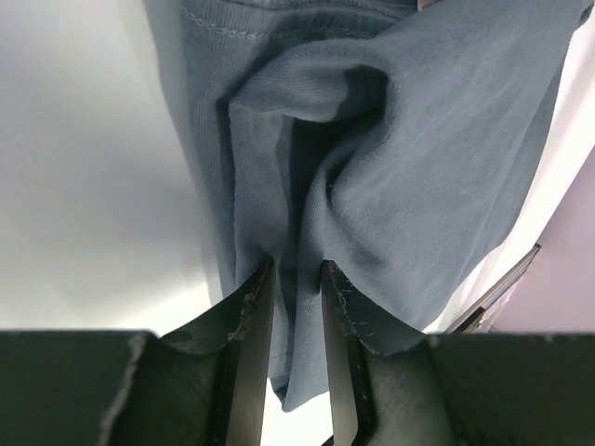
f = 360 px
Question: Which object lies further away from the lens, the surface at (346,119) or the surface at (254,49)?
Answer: The surface at (346,119)

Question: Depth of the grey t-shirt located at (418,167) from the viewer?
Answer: 131 mm

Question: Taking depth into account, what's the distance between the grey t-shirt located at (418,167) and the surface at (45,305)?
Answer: 127 mm

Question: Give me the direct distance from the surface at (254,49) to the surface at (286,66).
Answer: 9 mm

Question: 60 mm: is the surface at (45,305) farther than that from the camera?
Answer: Yes

